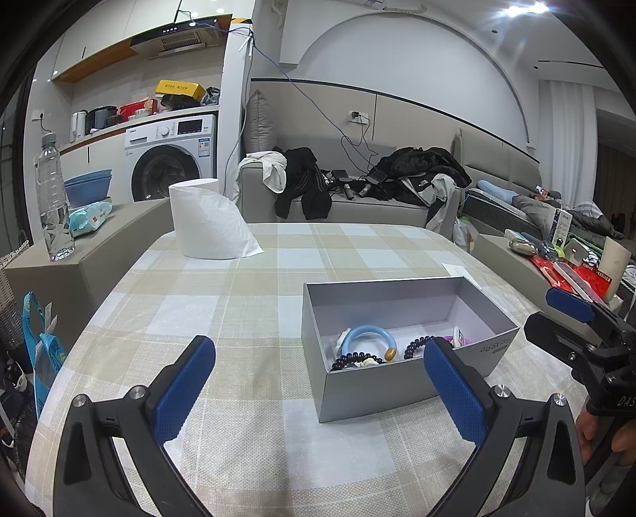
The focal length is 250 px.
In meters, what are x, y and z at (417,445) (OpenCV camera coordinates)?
(0.073, 0.126, 0.135)

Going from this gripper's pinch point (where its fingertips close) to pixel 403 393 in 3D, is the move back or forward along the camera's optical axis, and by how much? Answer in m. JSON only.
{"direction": "forward", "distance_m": 0.024}

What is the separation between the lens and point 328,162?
5.360 ft

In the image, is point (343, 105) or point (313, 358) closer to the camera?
point (313, 358)

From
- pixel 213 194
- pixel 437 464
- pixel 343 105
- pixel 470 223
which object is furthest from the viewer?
pixel 470 223

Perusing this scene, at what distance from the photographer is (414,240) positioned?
1.722 ft

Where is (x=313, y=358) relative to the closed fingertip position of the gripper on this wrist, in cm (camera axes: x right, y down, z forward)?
(-0.2, 2.6, 3.4)

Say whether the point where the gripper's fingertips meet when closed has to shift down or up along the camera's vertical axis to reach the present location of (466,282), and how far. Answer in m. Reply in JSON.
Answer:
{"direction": "up", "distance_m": 0.022}

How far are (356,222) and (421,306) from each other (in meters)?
1.080

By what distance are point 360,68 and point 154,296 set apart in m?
2.135

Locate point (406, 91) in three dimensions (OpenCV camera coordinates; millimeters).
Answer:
(760, -1543, 1576)

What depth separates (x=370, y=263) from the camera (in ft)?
1.312

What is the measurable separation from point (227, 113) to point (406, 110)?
4.825ft

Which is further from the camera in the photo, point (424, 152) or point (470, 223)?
point (470, 223)

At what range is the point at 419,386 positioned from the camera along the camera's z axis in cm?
15.5

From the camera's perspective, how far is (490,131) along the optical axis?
178.7 cm

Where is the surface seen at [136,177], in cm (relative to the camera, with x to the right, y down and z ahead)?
(-105.2, -55.0, 106.0)

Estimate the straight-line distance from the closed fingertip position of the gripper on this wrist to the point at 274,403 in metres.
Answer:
0.082

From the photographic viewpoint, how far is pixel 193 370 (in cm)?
8.2

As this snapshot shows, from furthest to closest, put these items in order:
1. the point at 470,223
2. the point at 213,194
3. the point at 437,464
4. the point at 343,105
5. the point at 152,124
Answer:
the point at 470,223
the point at 343,105
the point at 152,124
the point at 213,194
the point at 437,464

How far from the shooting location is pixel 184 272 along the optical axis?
0.327 metres

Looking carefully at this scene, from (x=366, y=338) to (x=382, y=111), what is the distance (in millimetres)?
2030

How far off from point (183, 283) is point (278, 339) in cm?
16.9

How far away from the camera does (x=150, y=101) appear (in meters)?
1.158

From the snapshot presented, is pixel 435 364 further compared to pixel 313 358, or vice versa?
pixel 313 358

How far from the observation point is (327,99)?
5.089 feet

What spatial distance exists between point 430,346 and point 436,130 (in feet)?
7.714
